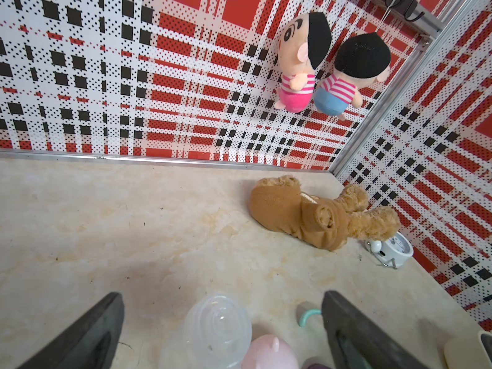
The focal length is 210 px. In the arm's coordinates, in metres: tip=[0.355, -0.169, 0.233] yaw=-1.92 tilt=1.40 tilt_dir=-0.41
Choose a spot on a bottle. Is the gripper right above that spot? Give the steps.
Bottle: at (209, 343)
Spot straight below the gripper: below the image
Gap right in the image: about 0.017 m
Gap up in the image: about 0.012 m
Image right, in the arm's axes = (cos(yaw), sin(yaw)) = (cos(-1.92), sin(-1.92)) = (-0.342, -0.940)
Image up, in the arm's axes = (-sin(yaw), cos(yaw)) = (0.940, -0.342)
Move = gap right * image right + gap up * image up = 0.017 * (-0.342, -0.940) + 0.012 * (0.940, -0.342) = (0.005, -0.020) m
Target = tip + move = (0.355, -0.169) + (0.005, -0.020) = (0.360, -0.189) m
Length of the move = sqrt(0.005^2 + (-0.020)^2) = 0.021 m
Lined up (within 0.02 m)? 0.021 >= 0.02, so no
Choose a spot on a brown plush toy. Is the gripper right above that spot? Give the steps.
Brown plush toy: at (322, 221)
Spot straight below the gripper: below the image
Gap right in the image: about 0.227 m
Gap up in the image: about 0.213 m
Image right, in the arm's axes = (cos(yaw), sin(yaw)) = (cos(-1.92), sin(-1.92)) = (-0.342, -0.940)
Image up, in the arm's axes = (-sin(yaw), cos(yaw)) = (0.940, -0.342)
Move = gap right * image right + gap up * image up = 0.227 * (-0.342, -0.940) + 0.213 * (0.940, -0.342) = (0.123, -0.286) m
Target = tip + move = (0.355, -0.169) + (0.123, -0.286) = (0.478, -0.455) m
Length of the move = sqrt(0.123^2 + (-0.286)^2) = 0.311 m
Lined up (within 0.02 m)? 0.311 >= 0.02, so no
